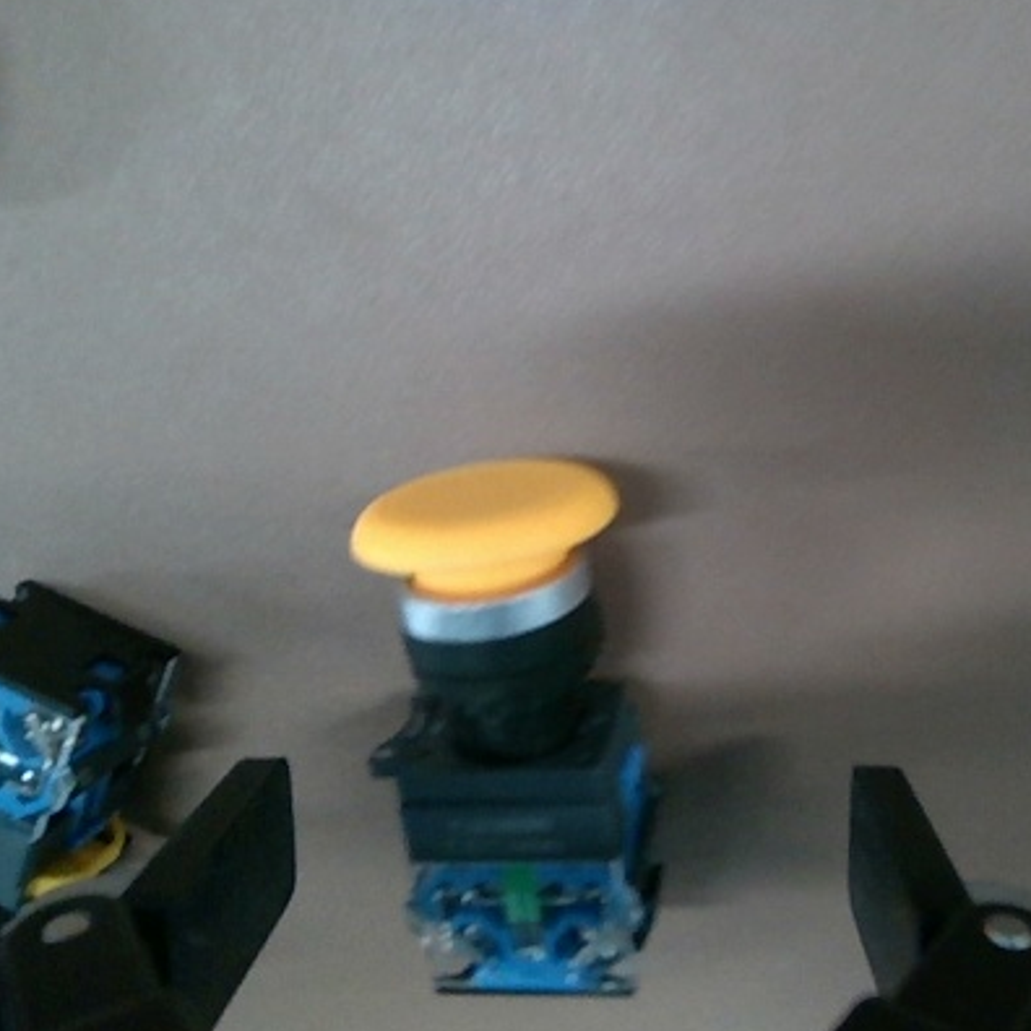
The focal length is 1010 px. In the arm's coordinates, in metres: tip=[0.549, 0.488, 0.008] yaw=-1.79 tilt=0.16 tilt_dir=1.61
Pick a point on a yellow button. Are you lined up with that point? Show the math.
Yellow button: at (493, 696)
Going straight down, the gripper lands at: (580, 792)
Offset right in the image: about -0.008 m
Offset up in the image: about 0.024 m
Image right, in the arm's axes = (cos(yaw), sin(yaw)) = (cos(-1.79), sin(-1.79)) = (-0.217, -0.976)
Image up, in the arm's axes = (-sin(yaw), cos(yaw)) = (0.976, -0.217)
Move = offset right * image right + offset up * image up = -0.008 * (-0.217, -0.976) + 0.024 * (0.976, -0.217) = (0.025, 0.003) m
New position = tip + move = (0.549, 0.488) + (0.025, 0.003) = (0.574, 0.491) m
Length of the move = sqrt(0.025^2 + 0.003^2) = 0.025 m
Lined up (within 0.02 m)? 0.025 >= 0.02, so no
